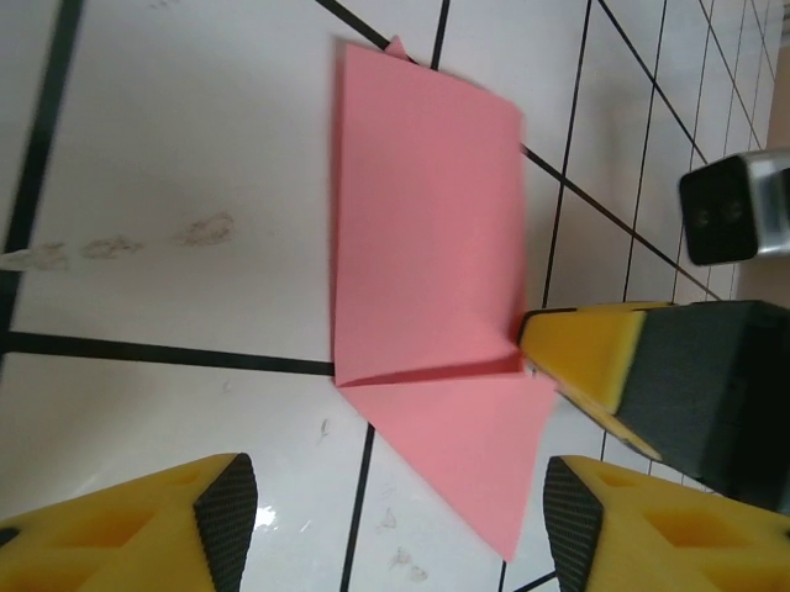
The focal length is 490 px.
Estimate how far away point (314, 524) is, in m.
0.143
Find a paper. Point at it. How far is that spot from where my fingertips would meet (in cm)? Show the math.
Where the fingertips would meet: pixel (400, 476), depth ~ 9.4 cm
Paper: pixel (432, 216), depth ~ 16.3 cm
Forward = object depth - fingertip depth = 16.3 - 9.4 = 6.9 cm
Right of the fingertips ~ 1.2 cm
Down from the fingertips ~ -6.2 cm
Distance = sqrt(forward**2 + right**2 + down**2) = sqrt(6.9**2 + 1.2**2 + (-6.2)**2) = 9.4 cm
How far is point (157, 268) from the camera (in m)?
0.107
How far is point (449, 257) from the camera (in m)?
0.170
